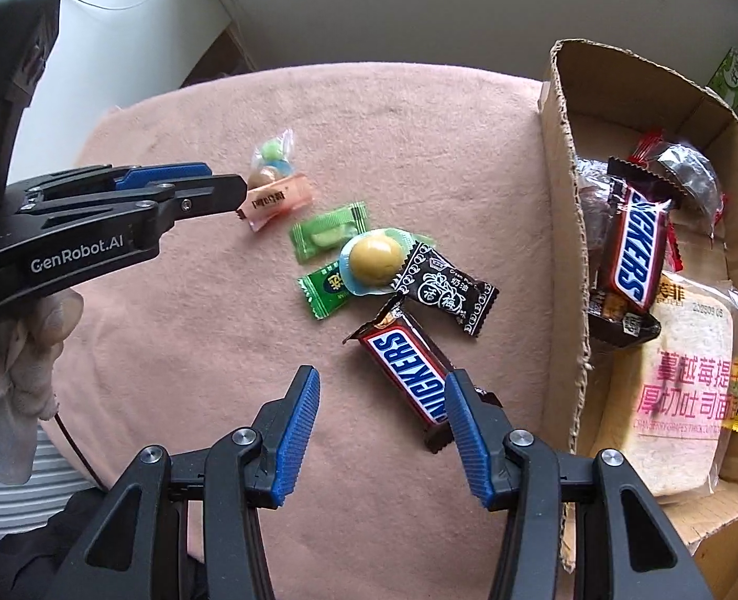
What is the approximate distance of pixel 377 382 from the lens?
0.16 meters

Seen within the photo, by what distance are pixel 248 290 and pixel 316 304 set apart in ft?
0.16

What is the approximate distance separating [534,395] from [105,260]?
0.622ft

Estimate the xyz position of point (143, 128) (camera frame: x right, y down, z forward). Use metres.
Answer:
(-0.261, -0.194, 0.262)

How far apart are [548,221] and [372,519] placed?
0.19 m

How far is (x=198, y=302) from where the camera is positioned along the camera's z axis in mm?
198

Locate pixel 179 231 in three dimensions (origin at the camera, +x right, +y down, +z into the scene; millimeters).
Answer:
(-147, -52, 214)

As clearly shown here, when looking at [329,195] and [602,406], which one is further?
[329,195]

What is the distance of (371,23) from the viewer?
0.50 m

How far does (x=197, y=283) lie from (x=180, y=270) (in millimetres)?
23

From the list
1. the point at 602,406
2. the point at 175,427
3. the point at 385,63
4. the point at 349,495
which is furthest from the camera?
the point at 385,63

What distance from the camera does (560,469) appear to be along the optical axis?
2.61 inches

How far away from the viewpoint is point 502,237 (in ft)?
0.54

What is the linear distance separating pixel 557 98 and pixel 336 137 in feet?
0.47

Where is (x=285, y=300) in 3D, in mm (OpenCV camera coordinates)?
(-49, 0, 184)

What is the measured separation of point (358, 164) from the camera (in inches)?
7.53

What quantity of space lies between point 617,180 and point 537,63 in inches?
25.50

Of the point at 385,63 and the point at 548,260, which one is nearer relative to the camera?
the point at 548,260

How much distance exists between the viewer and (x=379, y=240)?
0.16 m

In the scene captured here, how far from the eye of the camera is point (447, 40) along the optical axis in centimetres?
50.8

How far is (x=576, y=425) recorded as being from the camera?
0.09 meters

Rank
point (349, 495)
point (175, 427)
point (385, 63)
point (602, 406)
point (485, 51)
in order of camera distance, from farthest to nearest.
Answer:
point (485, 51), point (385, 63), point (175, 427), point (349, 495), point (602, 406)
